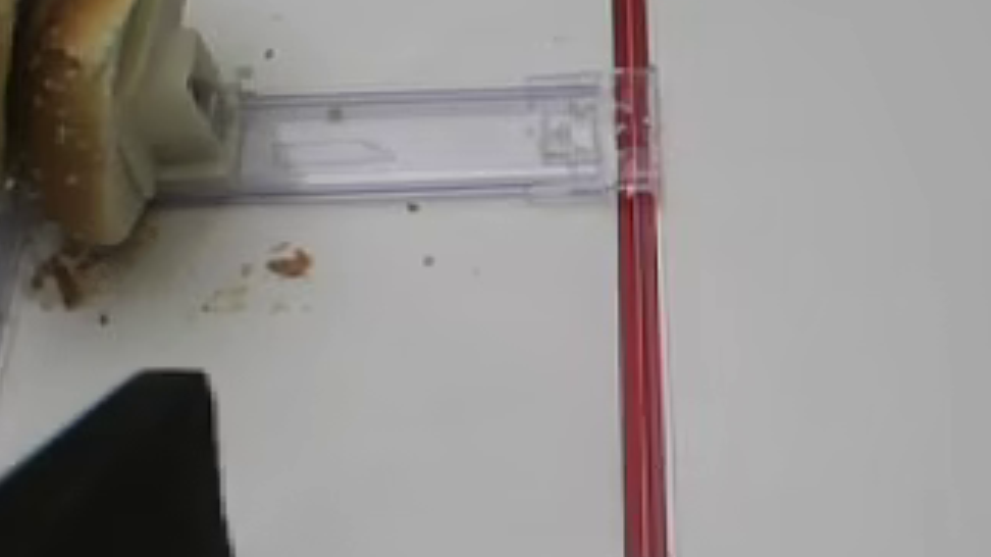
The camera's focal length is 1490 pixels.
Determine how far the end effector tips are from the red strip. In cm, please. 26.0 centimeters.
